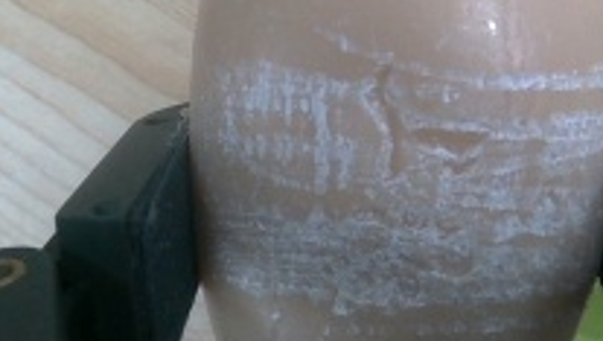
Pixel (129, 115) lies at roughly 17.8 centimeters from the camera.
From the viewpoint of this photo, pixel (56, 51) is 17.5 centimeters away.
The z-distance from the camera to pixel (295, 287) is 8.1 centimeters.
The distance from pixel (534, 141) to pixel (56, 51) is 14.2 centimeters.
The scene depth at pixel (257, 74) is 7.6 centimeters.
